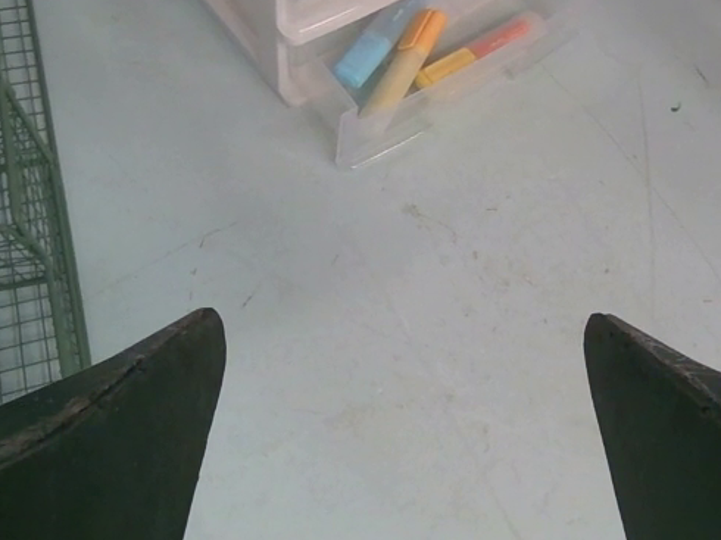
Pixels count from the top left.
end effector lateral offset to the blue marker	Left: 0.9 in.
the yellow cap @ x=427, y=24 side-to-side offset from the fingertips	Right: 0.7 in.
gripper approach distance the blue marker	12.0 in.
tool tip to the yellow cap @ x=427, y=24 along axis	13.2 in.
